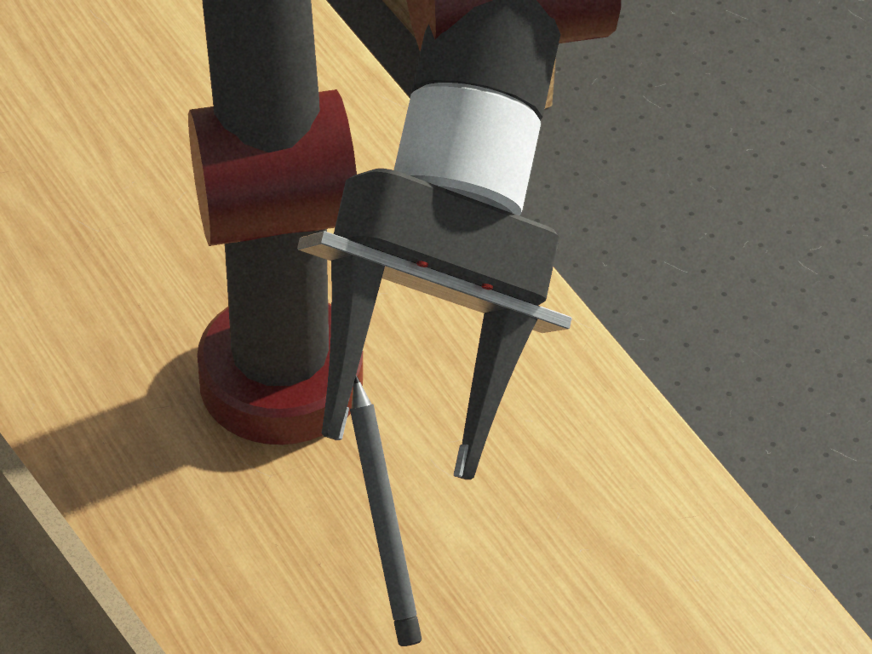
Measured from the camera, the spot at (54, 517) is 1.40 metres away.
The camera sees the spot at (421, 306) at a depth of 1.61 metres.
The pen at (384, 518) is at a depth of 1.07 metres.
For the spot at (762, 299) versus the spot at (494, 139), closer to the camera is the spot at (494, 139).
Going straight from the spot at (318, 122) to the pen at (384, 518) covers 0.38 metres.
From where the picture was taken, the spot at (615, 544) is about 1.49 metres away.
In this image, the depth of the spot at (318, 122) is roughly 1.39 metres.
